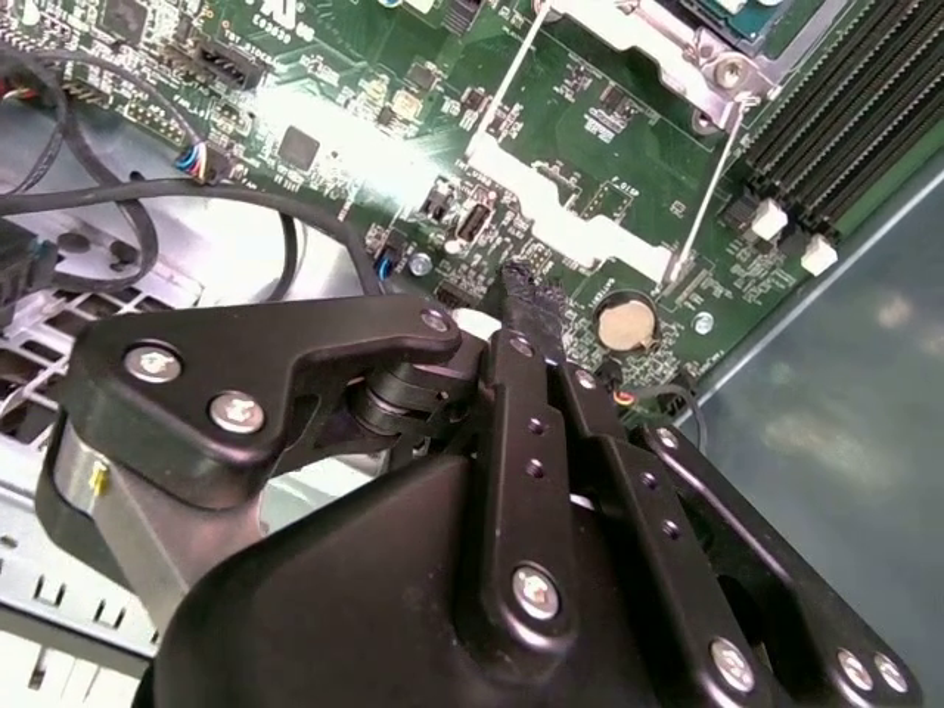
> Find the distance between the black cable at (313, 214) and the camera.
The camera is 186 millimetres from the black cable at (313, 214).
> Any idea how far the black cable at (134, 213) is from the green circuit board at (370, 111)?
Roughly 83 millimetres in a straight line.
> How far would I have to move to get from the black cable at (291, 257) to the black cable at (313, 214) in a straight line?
My estimate is 27 millimetres.
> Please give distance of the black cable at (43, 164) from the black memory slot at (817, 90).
I'd say 234 millimetres.
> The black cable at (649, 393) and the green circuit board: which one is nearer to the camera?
The green circuit board is nearer.
